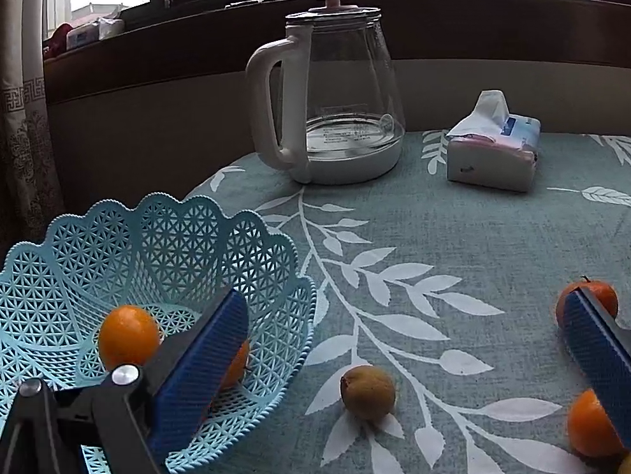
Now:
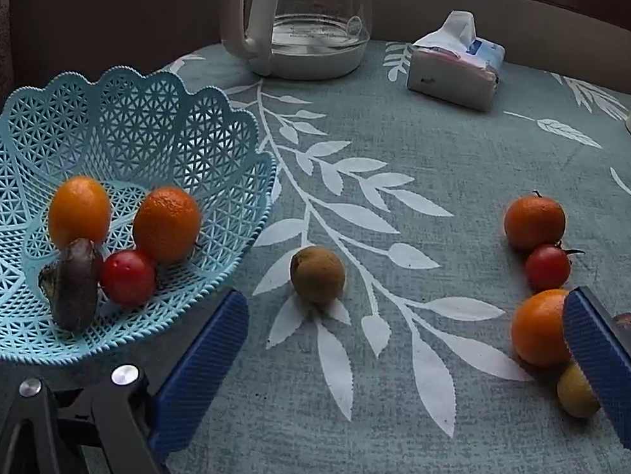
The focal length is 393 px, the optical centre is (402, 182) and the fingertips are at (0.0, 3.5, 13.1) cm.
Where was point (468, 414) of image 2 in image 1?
out of view
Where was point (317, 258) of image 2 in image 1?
[366, 379]
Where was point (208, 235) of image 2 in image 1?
[258, 358]
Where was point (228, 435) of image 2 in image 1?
out of view
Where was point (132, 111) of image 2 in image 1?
[174, 235]
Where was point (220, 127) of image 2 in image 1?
[261, 250]
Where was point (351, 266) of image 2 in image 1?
[403, 379]
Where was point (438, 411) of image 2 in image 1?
out of view
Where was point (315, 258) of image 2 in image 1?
[364, 379]
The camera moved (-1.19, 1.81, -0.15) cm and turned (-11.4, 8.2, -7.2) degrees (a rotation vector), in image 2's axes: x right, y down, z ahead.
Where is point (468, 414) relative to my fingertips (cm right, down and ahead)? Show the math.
Same point in image 1: out of view, so can't triangulate
Depth ≈ 14.7 cm
Right of the camera ≈ 2.9 cm
Down from the camera ≈ 10.1 cm
Offset = (right, down, depth) - fingertips = (2.9, 10.1, 14.7) - (0.0, 3.5, 13.1) = (2.9, 6.6, 1.6) cm
Between the fingers? no
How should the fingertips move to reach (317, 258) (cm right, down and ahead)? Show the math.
Same point in image 1: (366, 379)
Lens distortion: too large to triangulate
Depth ≈ 18.0 cm
Right of the camera ≈ -4.0 cm
Down from the camera ≈ 3.6 cm
Offset = (right, down, depth) - fingertips = (-4.0, 3.6, 18.0) - (0.0, 3.5, 13.1) = (-4.0, 0.1, 4.9) cm
Between the fingers? no
